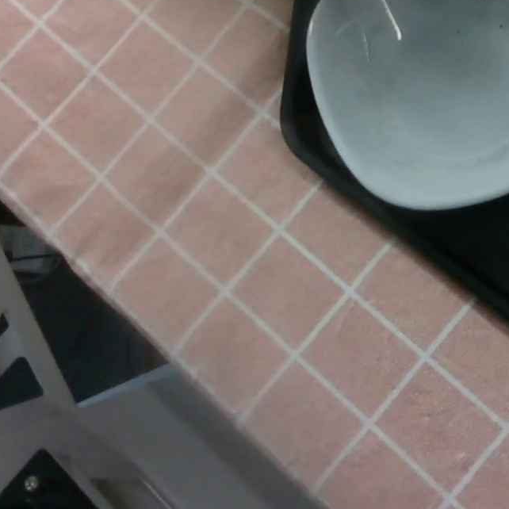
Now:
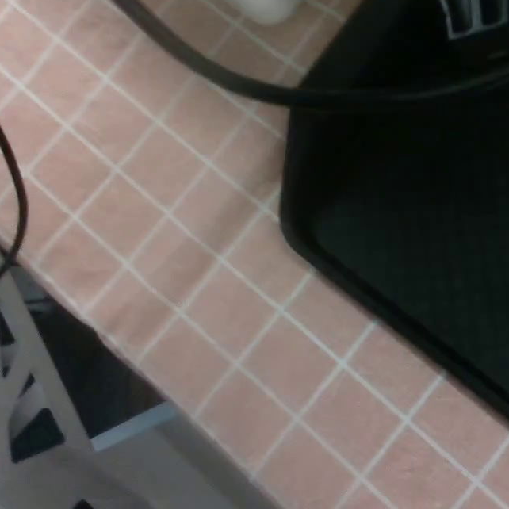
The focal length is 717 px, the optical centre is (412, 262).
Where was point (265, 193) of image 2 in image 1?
[264, 94]
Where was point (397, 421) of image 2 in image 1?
[414, 358]
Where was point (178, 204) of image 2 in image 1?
[162, 108]
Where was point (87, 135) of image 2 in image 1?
[62, 33]
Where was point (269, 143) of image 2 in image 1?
[270, 36]
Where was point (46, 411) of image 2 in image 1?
[22, 360]
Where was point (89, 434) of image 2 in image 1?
[71, 388]
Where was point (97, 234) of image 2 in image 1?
[69, 143]
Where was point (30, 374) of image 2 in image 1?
[2, 316]
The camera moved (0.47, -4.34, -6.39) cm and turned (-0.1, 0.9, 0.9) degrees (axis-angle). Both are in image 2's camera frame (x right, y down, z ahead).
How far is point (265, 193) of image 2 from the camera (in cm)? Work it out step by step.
In image 1: (264, 94)
Lens distortion: small
Without the rotation = (264, 94) rotated by (0.1, -0.9, -0.9) degrees = (250, 95)
Shift in y = 95 − 193 = -98 px
Pixels from centre = 95 − 262 = -167 px
Depth = (focal length × move down − pixels from centre × move ahead) / shift = (717 × (-4.34) − (-167) × (-6.39)) / (-98) = (-3111.78 − 1067.13) / (-98) = -4178.91 / (-98) = 42.6 cm
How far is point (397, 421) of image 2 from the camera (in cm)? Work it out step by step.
In image 1: (414, 358)
Lens distortion: small
Without the rotation = (414, 358) rotated by (0.1, -0.9, -0.9) degrees = (404, 357)
Shift in y = 357 − 421 = -64 px
Pixels from centre = 357 − 262 = 95 px
Depth = (focal length × move down − pixels from centre × move ahead) / shift = (717 × (-4.34) − 95 × (-6.39)) / (-64) = (-3111.78 − (-607.05)) / (-64) = -2504.73 / (-64) = 39.1 cm
